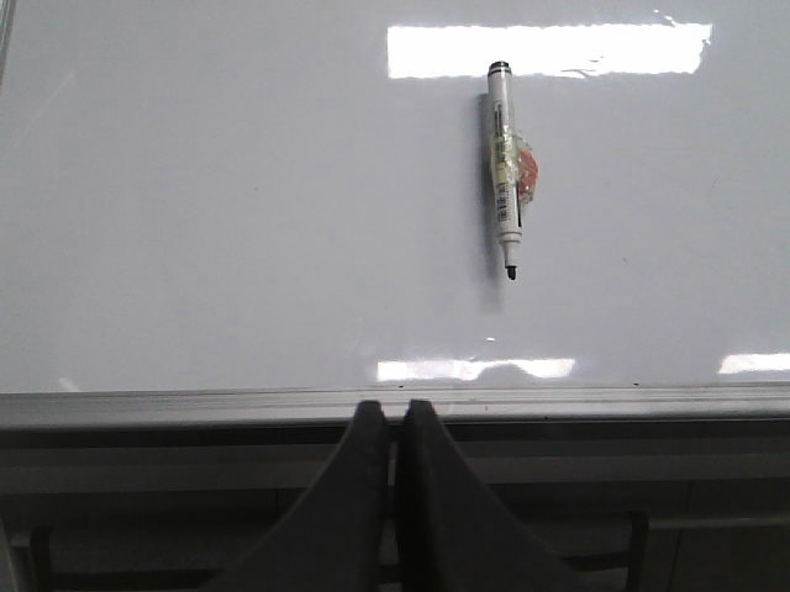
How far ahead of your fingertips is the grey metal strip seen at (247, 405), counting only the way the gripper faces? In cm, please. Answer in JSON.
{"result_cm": 19.0}

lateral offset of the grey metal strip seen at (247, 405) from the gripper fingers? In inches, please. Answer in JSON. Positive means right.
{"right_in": -3.1}

